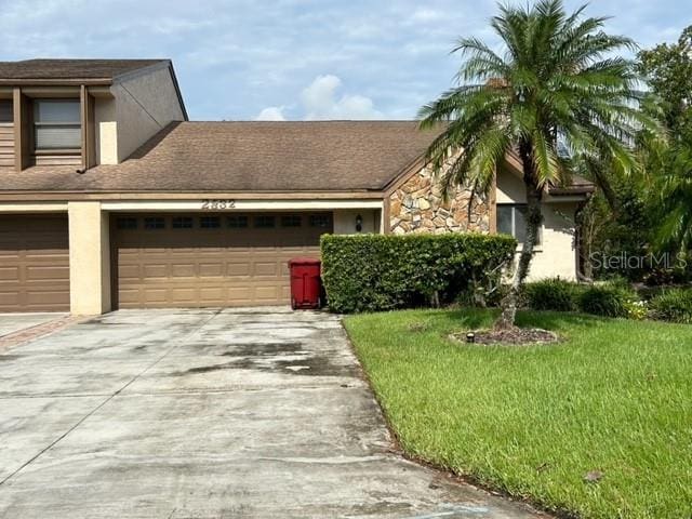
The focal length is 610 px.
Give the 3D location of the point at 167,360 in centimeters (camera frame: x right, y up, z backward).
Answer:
(-267, -151, -909)

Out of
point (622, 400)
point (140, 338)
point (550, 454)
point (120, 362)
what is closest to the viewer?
point (550, 454)

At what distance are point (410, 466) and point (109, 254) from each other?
43.3 ft

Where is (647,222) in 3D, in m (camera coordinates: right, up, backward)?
(8.83, 1.09, -17.86)

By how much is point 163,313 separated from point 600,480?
42.0ft

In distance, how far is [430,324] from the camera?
11.0m

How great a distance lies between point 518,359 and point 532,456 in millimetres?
3489

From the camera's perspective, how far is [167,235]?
640 inches

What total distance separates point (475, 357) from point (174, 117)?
1777 centimetres

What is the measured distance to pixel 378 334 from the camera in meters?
10.4

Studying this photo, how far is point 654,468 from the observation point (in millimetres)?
4328

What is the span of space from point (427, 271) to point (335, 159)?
5.35 m

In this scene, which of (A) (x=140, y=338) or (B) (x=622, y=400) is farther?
(A) (x=140, y=338)

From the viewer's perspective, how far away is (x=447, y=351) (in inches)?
341

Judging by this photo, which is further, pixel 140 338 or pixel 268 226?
pixel 268 226

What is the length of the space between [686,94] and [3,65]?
971 inches

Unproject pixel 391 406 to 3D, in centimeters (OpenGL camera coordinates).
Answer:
(47, -149, -618)

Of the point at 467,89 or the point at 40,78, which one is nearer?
the point at 467,89

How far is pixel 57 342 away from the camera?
435 inches

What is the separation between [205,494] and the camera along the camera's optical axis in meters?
4.33

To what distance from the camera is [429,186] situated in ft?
50.4

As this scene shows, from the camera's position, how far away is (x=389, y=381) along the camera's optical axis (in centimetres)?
711

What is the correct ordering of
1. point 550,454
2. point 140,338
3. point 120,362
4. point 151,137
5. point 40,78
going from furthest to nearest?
point 151,137 → point 40,78 → point 140,338 → point 120,362 → point 550,454
